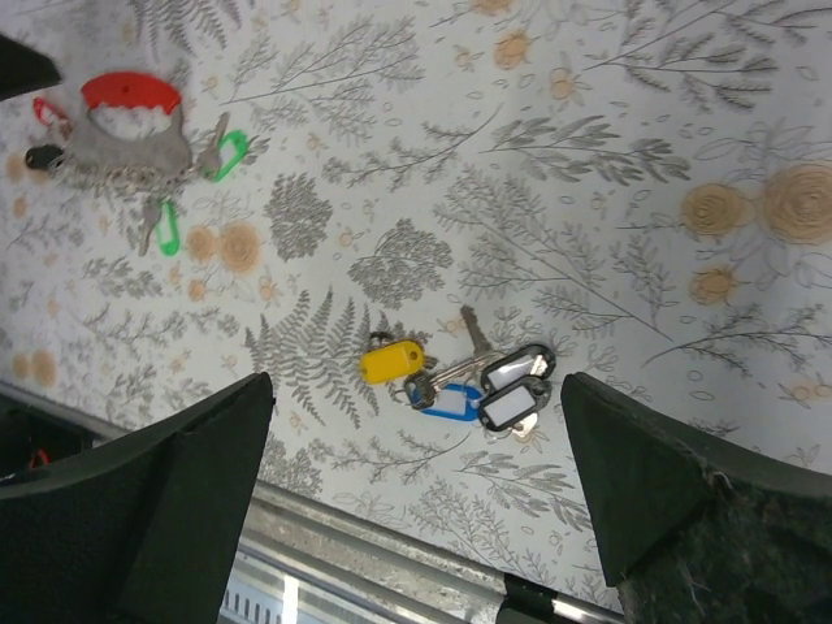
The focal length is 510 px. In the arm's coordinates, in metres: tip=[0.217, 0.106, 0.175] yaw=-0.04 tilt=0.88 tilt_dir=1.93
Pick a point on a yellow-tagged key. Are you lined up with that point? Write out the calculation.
Yellow-tagged key: pixel (397, 360)
Where the gripper would land if it went straight down: (541, 326)
Offset right in the picture ≈ -0.093 m
Offset up in the picture ≈ -0.026 m
Picture right, in the arm's axes = (cos(yaw), sin(yaw)) = (cos(-0.04), sin(-0.04)) = (0.999, -0.040)
Picture up, in the arm's axes = (-sin(yaw), cos(yaw)) = (0.040, 0.999)
Move = offset right × picture right + offset up × picture up = -0.093 × (0.999, -0.040) + (-0.026) × (0.040, 0.999) = (-0.094, -0.022) m
New position = tip + move = (0.217, 0.106) + (-0.094, -0.022) = (0.123, 0.084) m
Distance to move = √((-0.094)² + (-0.022)²) = 0.097 m
Lined up (within 0.02 m)? 0.097 ≥ 0.02, so no
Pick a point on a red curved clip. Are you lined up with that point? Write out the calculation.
Red curved clip: pixel (131, 90)
Where the gripper would land if it went straight down: (541, 326)
Offset right in the picture ≈ -0.339 m
Offset up in the picture ≈ 0.184 m
Picture right, in the arm's axes = (cos(yaw), sin(yaw)) = (cos(-0.04), sin(-0.04)) = (0.999, -0.040)
Picture up, in the arm's axes = (-sin(yaw), cos(yaw)) = (0.040, 0.999)
Move = offset right × picture right + offset up × picture up = -0.339 × (0.999, -0.040) + 0.184 × (0.040, 0.999) = (-0.331, 0.197) m
New position = tip + move = (0.217, 0.106) + (-0.331, 0.197) = (-0.114, 0.303) m
Distance to move = √((-0.331)² + 0.197²) = 0.385 m
Lined up (within 0.02 m)? 0.385 ≥ 0.02, so no
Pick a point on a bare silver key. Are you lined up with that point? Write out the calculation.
Bare silver key: pixel (151, 211)
Where the gripper would land if it went straight down: (541, 326)
Offset right in the picture ≈ -0.327 m
Offset up in the picture ≈ 0.084 m
Picture right, in the arm's axes = (cos(yaw), sin(yaw)) = (cos(-0.04), sin(-0.04)) = (0.999, -0.040)
Picture up, in the arm's axes = (-sin(yaw), cos(yaw)) = (0.040, 0.999)
Move = offset right × picture right + offset up × picture up = -0.327 × (0.999, -0.040) + 0.084 × (0.040, 0.999) = (-0.323, 0.097) m
New position = tip + move = (0.217, 0.106) + (-0.323, 0.097) = (-0.106, 0.203) m
Distance to move = √((-0.323)² + 0.097²) = 0.337 m
Lined up (within 0.02 m)? 0.337 ≥ 0.02, so no
